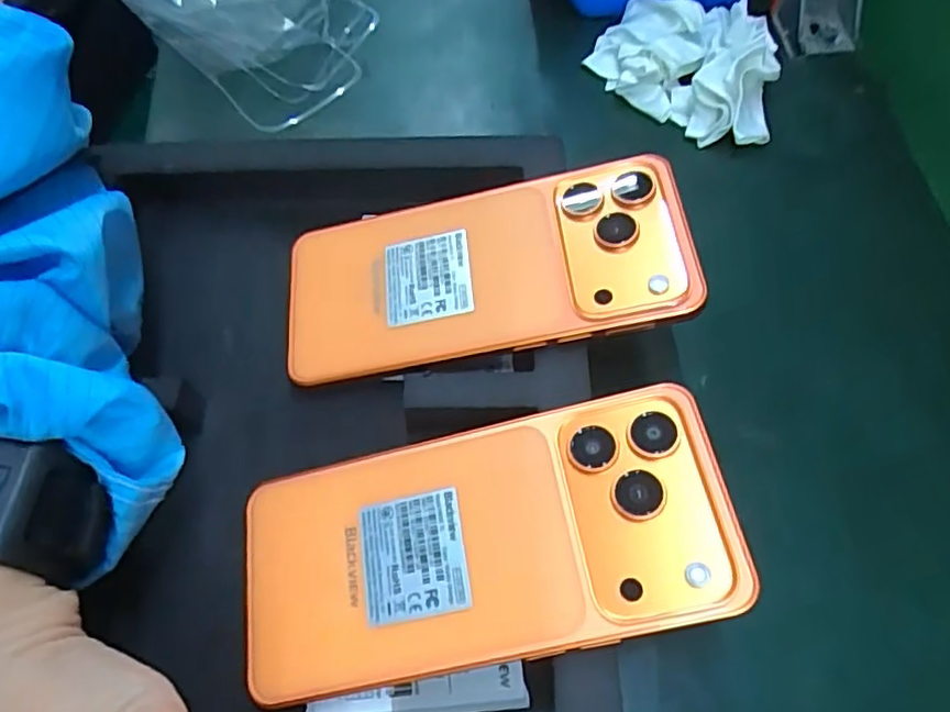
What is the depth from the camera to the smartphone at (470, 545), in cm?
22.2
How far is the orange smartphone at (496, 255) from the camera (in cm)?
27.1
